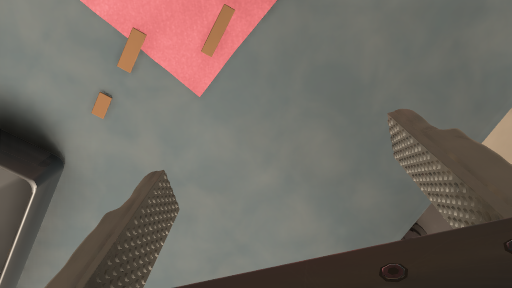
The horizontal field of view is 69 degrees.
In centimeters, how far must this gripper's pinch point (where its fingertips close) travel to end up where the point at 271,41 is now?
15.8

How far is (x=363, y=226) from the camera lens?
371 mm

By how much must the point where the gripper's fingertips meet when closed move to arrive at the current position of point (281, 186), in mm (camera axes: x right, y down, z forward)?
(14, 31, 174)

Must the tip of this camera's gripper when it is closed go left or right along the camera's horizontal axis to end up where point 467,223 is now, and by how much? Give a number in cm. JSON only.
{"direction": "right", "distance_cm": 5.1}

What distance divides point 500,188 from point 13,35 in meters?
0.362

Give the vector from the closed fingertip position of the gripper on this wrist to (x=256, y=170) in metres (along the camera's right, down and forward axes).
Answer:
(-0.010, 0.015, 0.168)

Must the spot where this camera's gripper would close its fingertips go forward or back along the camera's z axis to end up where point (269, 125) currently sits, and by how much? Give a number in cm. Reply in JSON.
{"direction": "forward", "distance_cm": 15.2}

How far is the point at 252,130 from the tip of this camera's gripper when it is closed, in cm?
15.7

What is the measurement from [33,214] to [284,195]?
230 millimetres

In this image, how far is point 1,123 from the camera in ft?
1.133

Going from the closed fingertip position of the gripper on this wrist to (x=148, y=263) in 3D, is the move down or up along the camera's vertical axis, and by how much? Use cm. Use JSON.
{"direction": "down", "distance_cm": 3.8}

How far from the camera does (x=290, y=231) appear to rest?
376mm

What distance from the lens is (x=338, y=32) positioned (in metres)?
0.307

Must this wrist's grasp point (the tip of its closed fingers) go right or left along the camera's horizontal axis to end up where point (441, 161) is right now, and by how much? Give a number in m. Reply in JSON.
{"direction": "right", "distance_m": 0.048}

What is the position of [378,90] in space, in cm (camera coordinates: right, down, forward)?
(10.6, -4.6, 32.3)

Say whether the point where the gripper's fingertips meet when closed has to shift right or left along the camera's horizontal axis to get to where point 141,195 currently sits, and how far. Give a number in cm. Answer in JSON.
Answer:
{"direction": "left", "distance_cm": 6.0}

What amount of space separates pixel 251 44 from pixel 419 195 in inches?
8.36

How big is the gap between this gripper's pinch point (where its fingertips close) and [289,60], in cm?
15.5

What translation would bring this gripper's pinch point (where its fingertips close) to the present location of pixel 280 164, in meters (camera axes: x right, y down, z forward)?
(0.012, 0.009, 0.165)

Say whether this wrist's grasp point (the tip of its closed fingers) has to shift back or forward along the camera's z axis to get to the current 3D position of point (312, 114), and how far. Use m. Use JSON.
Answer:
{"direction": "forward", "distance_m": 0.147}
